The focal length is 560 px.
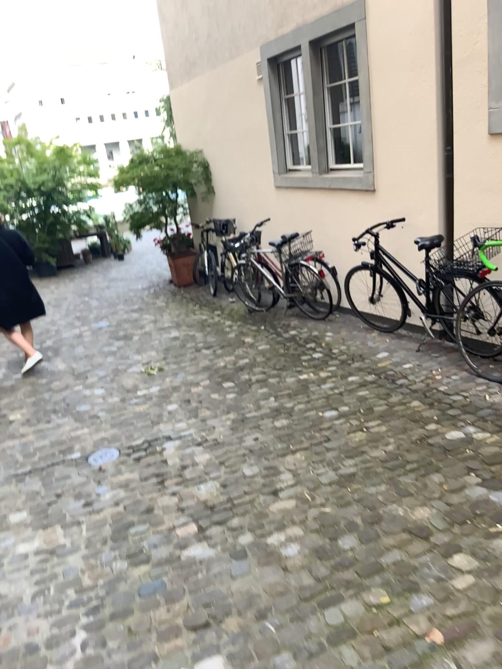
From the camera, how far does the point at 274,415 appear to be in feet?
12.0

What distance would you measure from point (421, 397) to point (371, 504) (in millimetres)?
1293

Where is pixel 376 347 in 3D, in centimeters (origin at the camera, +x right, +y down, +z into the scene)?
(108, 17, 480)

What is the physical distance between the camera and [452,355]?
14.2 feet

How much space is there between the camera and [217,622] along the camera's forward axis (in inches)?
79.0

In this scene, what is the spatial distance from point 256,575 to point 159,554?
0.47 metres

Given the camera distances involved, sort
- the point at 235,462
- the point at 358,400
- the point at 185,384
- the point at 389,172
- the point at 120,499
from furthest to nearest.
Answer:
1. the point at 389,172
2. the point at 185,384
3. the point at 358,400
4. the point at 235,462
5. the point at 120,499

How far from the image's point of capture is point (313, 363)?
4621 mm

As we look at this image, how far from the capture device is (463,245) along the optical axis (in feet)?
13.9

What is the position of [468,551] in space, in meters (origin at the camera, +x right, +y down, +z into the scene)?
(0.85, 0.87, 2.18)

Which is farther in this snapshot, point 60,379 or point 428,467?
point 60,379

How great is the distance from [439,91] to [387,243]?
132 cm

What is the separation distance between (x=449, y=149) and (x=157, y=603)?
141 inches

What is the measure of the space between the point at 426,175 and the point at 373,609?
3444mm

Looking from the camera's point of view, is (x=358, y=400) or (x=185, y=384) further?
(x=185, y=384)

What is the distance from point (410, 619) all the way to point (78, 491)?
1.85 metres

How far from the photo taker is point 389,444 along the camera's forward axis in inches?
121

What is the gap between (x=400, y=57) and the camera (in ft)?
14.5

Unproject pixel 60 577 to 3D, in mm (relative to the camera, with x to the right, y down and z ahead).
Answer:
(-796, 1052, 2354)

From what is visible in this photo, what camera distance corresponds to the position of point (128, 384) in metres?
4.64

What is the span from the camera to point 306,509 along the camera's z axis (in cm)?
259

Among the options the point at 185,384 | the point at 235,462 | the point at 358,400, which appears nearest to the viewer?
the point at 235,462
